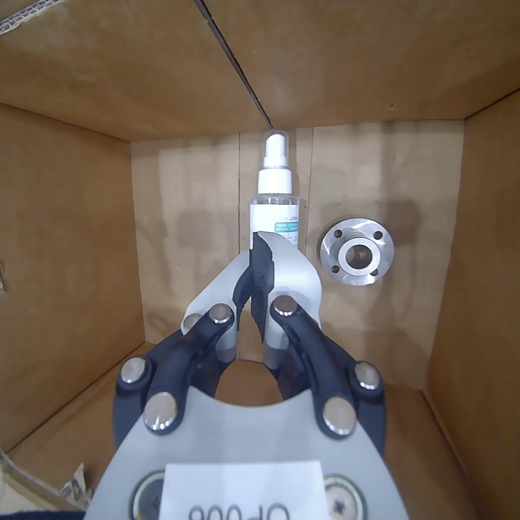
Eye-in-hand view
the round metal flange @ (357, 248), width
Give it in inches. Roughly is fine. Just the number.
2

